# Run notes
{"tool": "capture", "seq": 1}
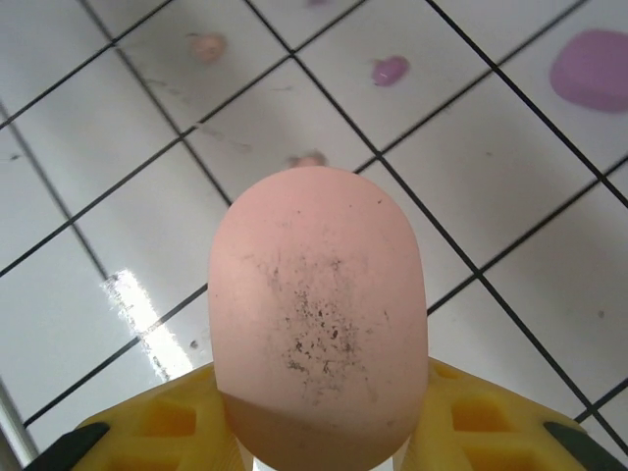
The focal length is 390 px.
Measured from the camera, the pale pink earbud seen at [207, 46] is 28.7cm away.
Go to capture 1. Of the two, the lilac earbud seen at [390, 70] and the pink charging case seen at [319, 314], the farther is the lilac earbud.
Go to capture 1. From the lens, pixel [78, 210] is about 27.8cm away.
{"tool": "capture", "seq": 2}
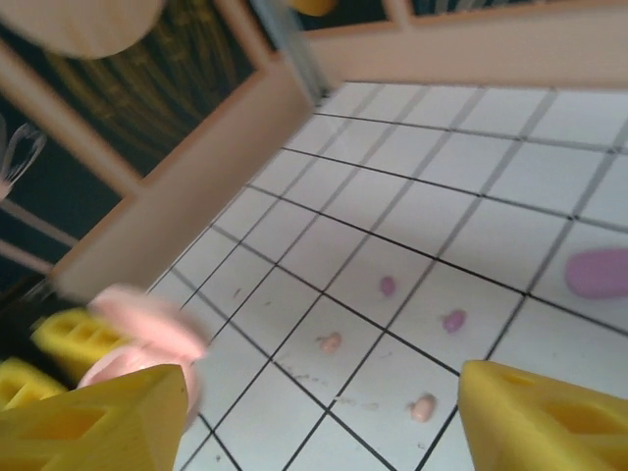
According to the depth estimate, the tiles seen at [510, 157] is 47.5cm from the camera.
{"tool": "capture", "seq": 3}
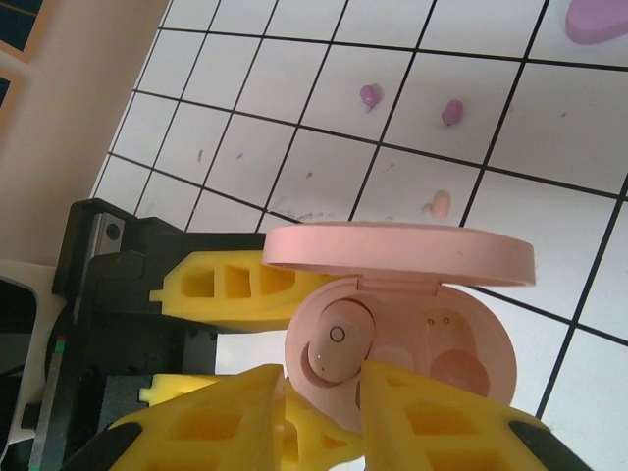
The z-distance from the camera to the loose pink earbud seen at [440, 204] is 34.3cm.
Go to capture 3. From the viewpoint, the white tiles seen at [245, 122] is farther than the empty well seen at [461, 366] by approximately 36.3cm.
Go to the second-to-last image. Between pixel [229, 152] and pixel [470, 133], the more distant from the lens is pixel [229, 152].
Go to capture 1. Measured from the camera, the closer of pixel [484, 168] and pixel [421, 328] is pixel [421, 328].
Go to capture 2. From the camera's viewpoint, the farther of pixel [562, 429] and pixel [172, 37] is pixel [172, 37].
